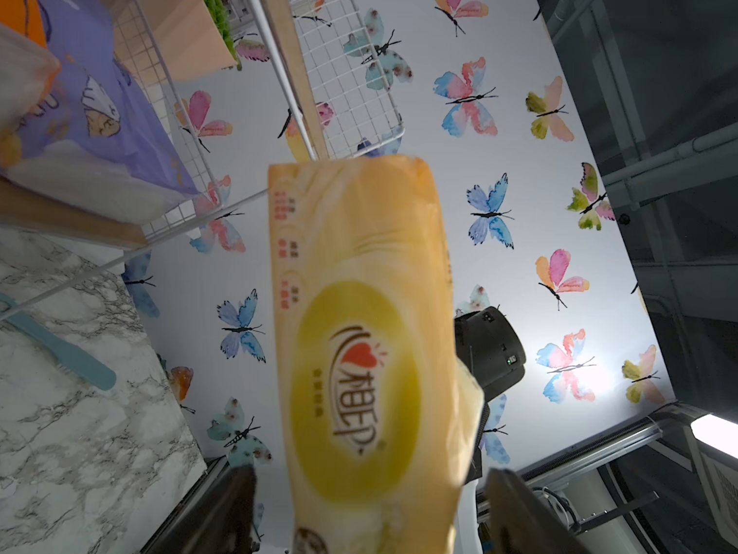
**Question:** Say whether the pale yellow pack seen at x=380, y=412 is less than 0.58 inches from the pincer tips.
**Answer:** no

